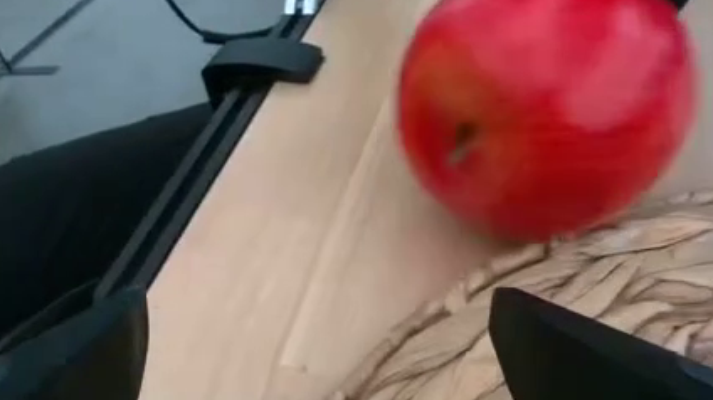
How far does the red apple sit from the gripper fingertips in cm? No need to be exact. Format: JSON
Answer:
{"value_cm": 8}
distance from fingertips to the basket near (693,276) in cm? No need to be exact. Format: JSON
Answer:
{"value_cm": 11}
